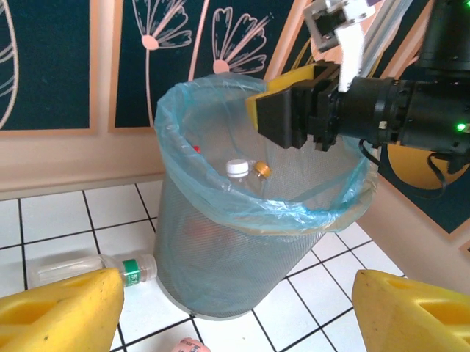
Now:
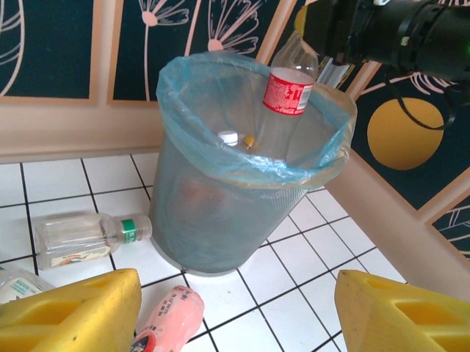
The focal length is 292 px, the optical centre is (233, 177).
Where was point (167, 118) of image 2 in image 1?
[165, 155]
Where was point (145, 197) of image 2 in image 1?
[151, 231]
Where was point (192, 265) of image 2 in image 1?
[202, 310]
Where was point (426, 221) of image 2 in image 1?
[460, 246]
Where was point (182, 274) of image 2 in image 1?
[191, 319]
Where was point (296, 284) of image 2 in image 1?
[318, 325]
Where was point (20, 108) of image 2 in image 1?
[17, 141]
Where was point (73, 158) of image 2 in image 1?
[73, 191]
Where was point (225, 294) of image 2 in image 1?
[240, 341]
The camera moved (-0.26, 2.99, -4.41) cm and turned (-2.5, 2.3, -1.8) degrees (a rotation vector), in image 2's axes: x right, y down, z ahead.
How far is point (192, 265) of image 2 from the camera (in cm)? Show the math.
In image 1: (202, 310)
Lens distortion: small
With the camera's turn undone = (202, 310) rotated by (2.5, -2.3, 1.8) degrees = (187, 294)
Parallax in y = 294 − 265 = 29 px
Pixels from centre = 294 − 177 = 117 px
Depth = (focal length × move down − pixels from centre × move ahead) ÷ parallax = (292 × 2.99 − 117 × (-4.41)) ÷ 29 = (873.08 − (-515.97)) ÷ 29 = 1389.05 ÷ 29 = 47.9 cm
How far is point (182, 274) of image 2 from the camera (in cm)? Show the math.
In image 1: (191, 319)
Lens distortion: small
With the camera's turn undone = (191, 319) rotated by (2.5, -2.3, 1.8) degrees = (176, 303)
Parallax in y = 303 − 274 = 29 px
Pixels from centre = 303 − 177 = 126 px
Depth = (focal length × move down − pixels from centre × move ahead) ÷ parallax = (292 × 2.99 − 126 × (-4.41)) ÷ 29 = (873.08 − (-555.66)) ÷ 29 = 1428.74 ÷ 29 = 49.3 cm
